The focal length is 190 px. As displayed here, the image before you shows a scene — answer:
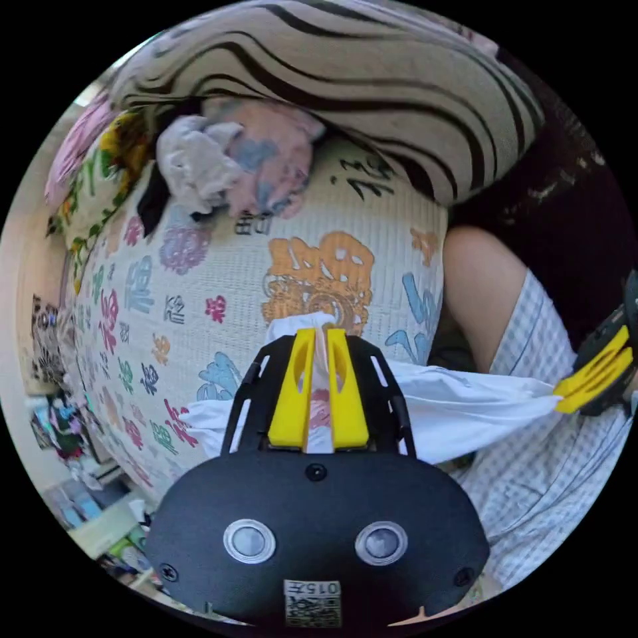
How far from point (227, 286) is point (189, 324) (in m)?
0.134

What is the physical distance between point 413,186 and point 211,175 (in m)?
0.366

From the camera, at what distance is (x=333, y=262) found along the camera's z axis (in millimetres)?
310

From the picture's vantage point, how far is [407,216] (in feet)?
0.939

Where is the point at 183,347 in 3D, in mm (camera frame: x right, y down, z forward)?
(-325, 53, 362)

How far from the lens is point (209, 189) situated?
248 millimetres

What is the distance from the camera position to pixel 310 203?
1.009ft

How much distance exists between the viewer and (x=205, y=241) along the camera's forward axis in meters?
0.344

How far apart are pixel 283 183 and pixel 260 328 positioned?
276mm

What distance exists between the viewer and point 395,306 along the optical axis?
0.992 feet

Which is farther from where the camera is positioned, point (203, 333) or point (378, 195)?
point (203, 333)

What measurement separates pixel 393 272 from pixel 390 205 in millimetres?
129

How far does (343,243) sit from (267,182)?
182mm

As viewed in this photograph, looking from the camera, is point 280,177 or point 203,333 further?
point 203,333

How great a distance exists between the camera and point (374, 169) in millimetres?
283

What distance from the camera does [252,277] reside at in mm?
331

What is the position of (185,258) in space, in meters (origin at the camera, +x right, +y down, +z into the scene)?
(-0.323, -0.158, 0.354)

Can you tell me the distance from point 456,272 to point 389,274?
126mm

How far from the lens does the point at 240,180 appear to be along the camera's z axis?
0.247 meters

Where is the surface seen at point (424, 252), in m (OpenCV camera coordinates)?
(0.183, -0.132, 0.293)

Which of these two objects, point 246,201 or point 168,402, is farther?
point 168,402
